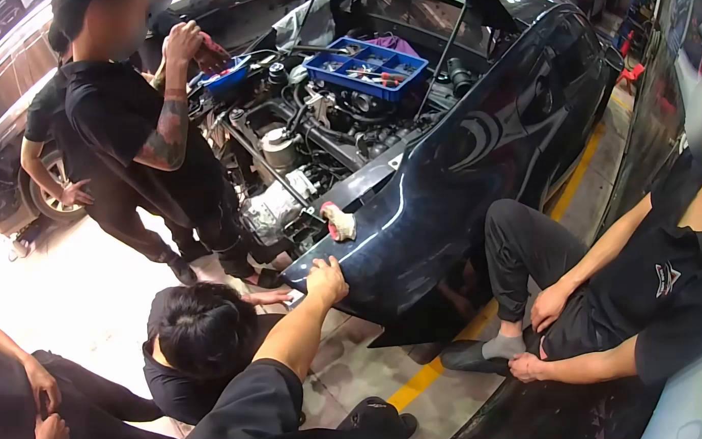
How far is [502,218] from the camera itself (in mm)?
722

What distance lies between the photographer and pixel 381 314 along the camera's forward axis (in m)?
0.88

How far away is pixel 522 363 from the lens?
70.9 cm

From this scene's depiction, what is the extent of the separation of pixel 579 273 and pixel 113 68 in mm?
1285

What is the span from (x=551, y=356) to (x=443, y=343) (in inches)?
17.67

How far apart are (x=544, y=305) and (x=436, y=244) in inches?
28.56

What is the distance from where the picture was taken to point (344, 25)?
62.42 inches

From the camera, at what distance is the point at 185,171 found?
0.84 m

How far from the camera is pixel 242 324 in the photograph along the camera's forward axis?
2.009 feet

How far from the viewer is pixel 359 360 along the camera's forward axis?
4.657 feet

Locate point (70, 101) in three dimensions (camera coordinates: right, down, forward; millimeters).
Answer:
(-593, -258, 428)

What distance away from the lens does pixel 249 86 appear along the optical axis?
55.86 inches

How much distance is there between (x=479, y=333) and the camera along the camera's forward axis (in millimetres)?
1405

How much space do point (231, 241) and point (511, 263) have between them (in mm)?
975

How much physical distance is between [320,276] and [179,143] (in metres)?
0.46

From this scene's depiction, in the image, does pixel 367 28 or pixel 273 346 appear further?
pixel 367 28

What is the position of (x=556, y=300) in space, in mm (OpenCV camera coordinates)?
(521, 200, 639)

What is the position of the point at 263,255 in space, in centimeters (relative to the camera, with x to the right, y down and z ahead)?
(-40.3, 16.9, 139.5)

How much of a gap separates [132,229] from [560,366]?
5.705ft
